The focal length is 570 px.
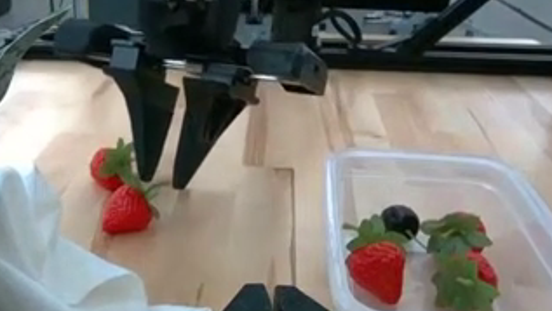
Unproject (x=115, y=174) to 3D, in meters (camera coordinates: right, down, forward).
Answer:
(-0.125, 0.015, 0.430)

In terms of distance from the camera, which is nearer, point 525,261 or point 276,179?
point 525,261

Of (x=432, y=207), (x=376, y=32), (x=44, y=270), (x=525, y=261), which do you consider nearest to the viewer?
(x=44, y=270)

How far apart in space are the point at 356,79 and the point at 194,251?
400mm

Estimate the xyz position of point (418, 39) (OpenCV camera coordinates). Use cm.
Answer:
(18.1, -14.8, 76.6)

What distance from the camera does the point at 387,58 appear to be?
0.76 m

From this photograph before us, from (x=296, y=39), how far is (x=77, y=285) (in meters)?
0.51

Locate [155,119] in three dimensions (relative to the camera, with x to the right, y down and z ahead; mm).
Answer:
(-84, -25, 388)

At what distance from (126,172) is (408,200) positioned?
0.22 meters

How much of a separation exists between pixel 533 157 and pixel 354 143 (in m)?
0.16

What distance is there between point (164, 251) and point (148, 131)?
0.08 metres

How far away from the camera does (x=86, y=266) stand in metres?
0.30

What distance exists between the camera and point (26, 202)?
0.693ft

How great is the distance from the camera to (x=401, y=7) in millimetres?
1059

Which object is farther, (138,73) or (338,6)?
(338,6)

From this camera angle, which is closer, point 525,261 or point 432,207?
point 525,261

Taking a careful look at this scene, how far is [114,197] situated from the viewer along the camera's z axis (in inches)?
15.46

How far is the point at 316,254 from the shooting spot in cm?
38.6

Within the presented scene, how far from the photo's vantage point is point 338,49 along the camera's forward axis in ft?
2.48

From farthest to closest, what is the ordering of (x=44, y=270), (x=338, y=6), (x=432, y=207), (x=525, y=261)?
1. (x=338, y=6)
2. (x=432, y=207)
3. (x=525, y=261)
4. (x=44, y=270)

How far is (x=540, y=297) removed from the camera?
12.77 inches

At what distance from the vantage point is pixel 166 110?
395 mm
